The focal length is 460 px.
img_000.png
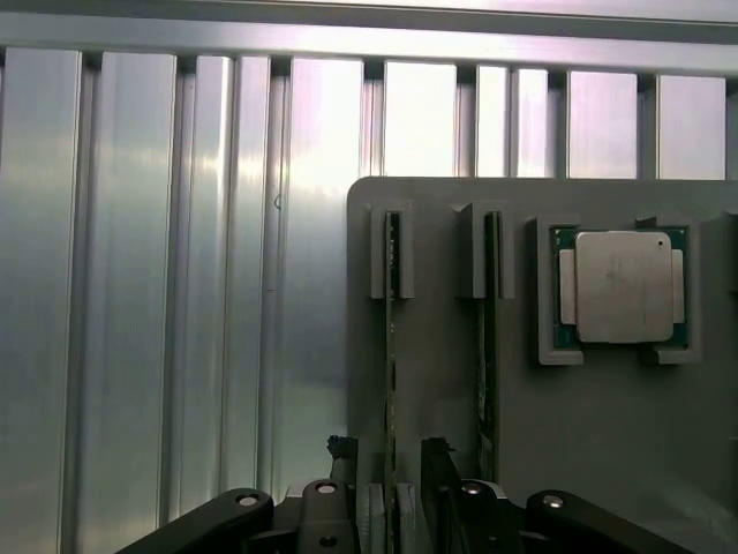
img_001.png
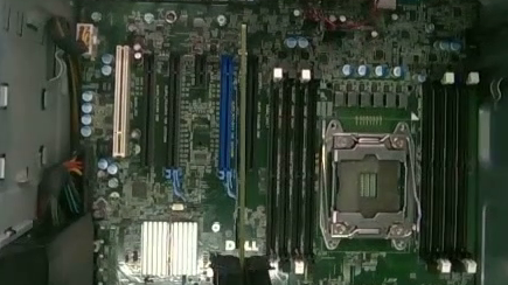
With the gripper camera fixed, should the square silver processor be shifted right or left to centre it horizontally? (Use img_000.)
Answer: left
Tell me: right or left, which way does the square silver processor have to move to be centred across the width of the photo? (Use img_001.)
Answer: left
